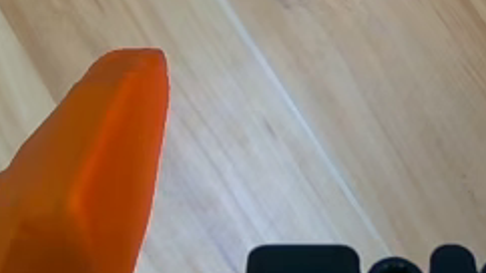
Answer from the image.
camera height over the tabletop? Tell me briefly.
It's 0.358 m up.
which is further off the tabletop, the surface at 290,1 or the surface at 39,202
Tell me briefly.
It's the surface at 39,202.
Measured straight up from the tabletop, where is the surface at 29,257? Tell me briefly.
It's 0.262 m up.
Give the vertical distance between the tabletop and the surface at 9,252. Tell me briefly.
It's 0.266 m up.
